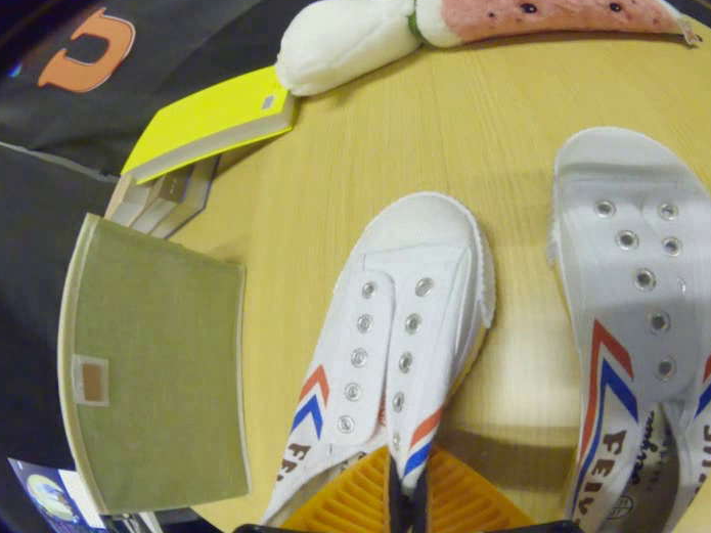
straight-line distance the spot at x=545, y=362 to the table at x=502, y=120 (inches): 7.5
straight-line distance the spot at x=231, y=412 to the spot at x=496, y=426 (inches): 8.7
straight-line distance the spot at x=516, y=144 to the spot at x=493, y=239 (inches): 3.3
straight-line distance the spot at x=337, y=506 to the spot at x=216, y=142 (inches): 16.6
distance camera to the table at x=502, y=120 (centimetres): 20.1
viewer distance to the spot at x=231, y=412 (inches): 9.8
